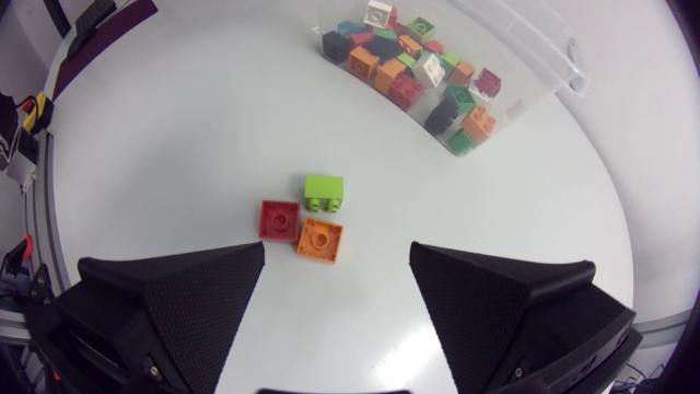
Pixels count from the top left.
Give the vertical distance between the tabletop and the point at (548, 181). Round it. 0 centimeters.
